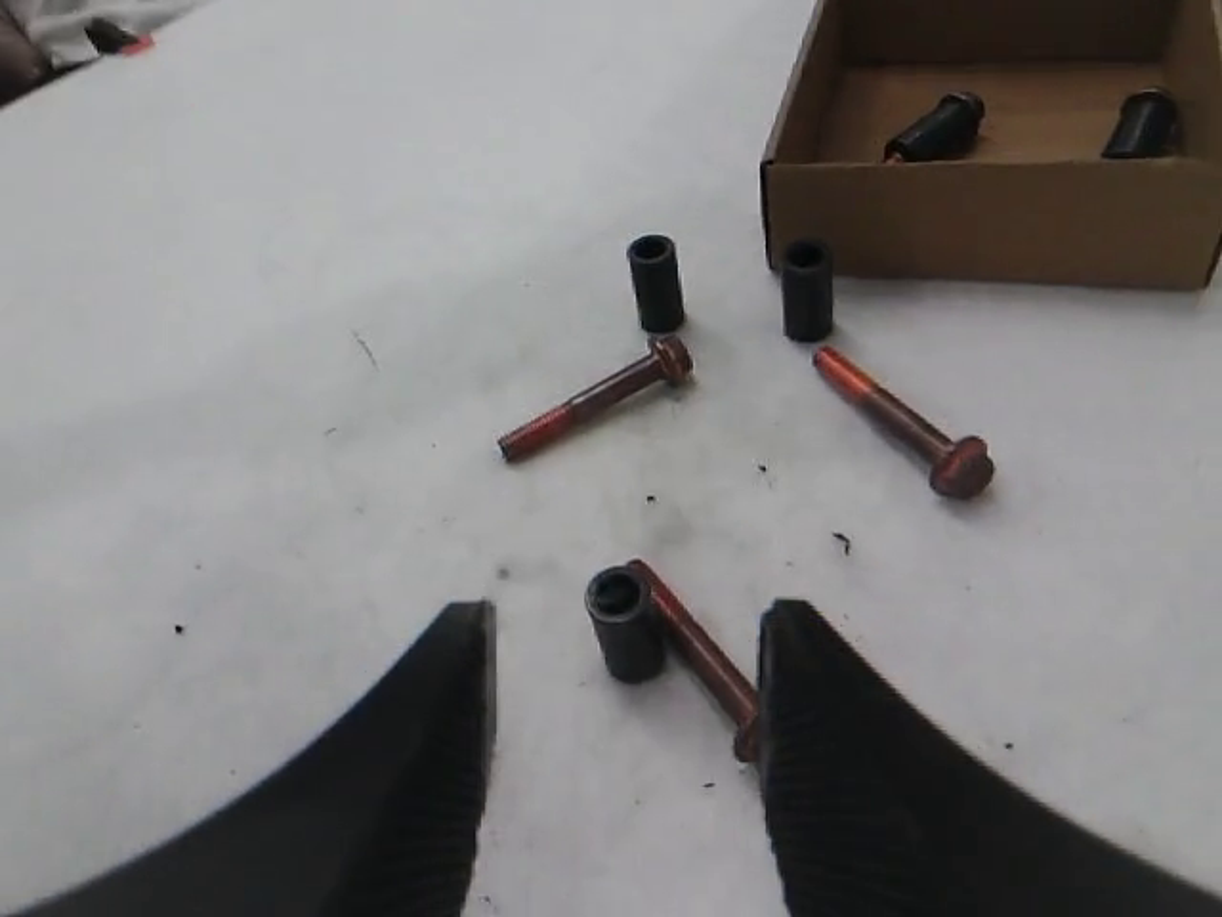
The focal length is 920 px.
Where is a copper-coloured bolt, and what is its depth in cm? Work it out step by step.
Location: (669, 362)
Edge pixels: (500, 444), (686, 351)
Span in pixels = sqrt((686 - 500)^2 + (444 - 351)^2) = 208 px
Actual span: about 6.9 cm
Depth = focal length * actual span / span in pixels = 920 * 6.9 / 208 = 30.5 cm
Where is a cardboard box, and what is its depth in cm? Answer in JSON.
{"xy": [1041, 211], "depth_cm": 30.4}
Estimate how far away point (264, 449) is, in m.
0.33
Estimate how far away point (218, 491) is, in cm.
31.8
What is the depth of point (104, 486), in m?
0.33
